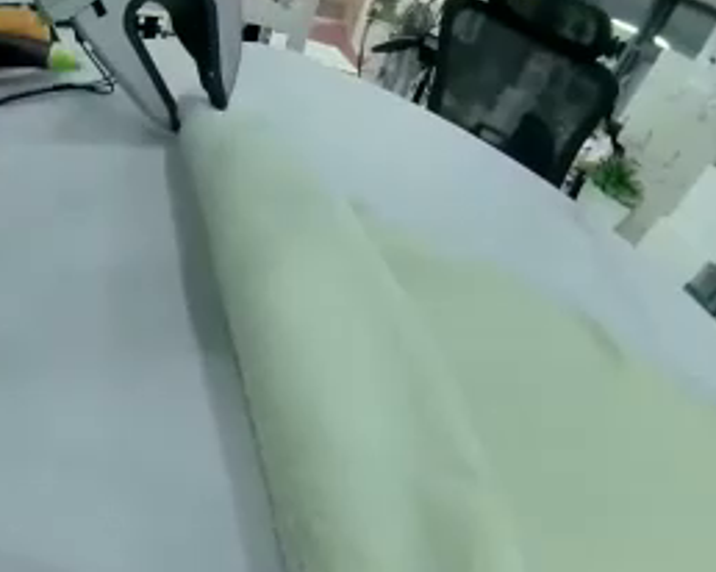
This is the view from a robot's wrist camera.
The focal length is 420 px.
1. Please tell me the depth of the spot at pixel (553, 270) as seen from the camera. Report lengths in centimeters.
~34.3 cm
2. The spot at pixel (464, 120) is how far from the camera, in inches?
~45.5 in
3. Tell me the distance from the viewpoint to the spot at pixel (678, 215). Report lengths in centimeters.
~260.1 cm
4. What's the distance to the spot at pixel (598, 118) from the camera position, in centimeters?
~111.8 cm
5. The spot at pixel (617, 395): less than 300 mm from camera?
yes
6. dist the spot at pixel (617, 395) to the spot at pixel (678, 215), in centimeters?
~320.2 cm
